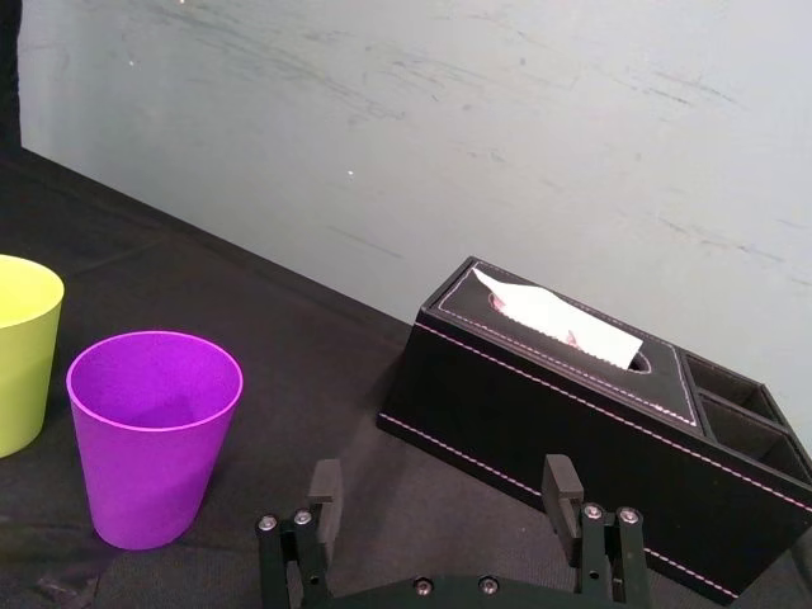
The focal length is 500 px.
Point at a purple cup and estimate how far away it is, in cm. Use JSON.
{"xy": [154, 393], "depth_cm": 23.4}
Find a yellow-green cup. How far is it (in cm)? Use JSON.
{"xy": [32, 291], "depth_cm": 23.9}
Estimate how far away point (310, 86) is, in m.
0.69
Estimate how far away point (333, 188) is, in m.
0.73
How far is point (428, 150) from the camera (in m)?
0.67
